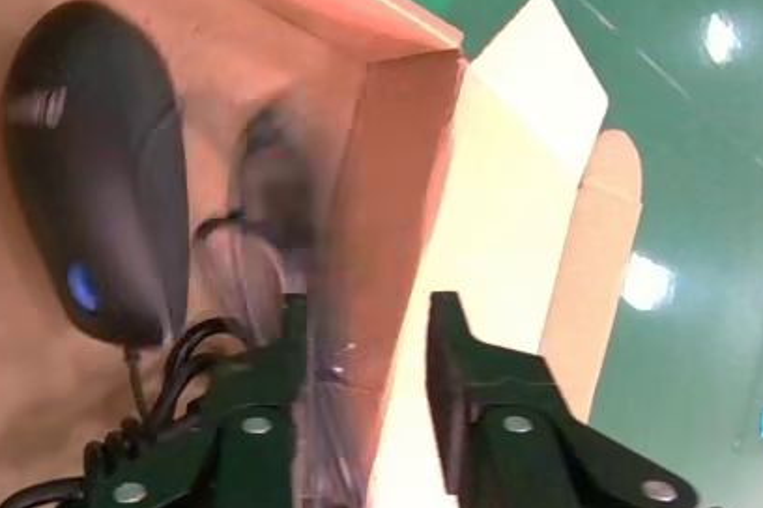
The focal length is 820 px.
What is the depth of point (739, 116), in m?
0.560
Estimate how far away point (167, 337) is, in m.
0.261
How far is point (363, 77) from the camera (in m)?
0.329
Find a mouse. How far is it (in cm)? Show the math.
Location: (92, 129)
Endpoints: (83, 0), (110, 342)
Size in pixels = sqrt((110 - 83)^2 + (342 - 0)^2) = 343 px
Physical size: about 10.3 cm
Depth = focal length * physical size / size in pixels = 820 * 10.3 / 343 = 24.6 cm
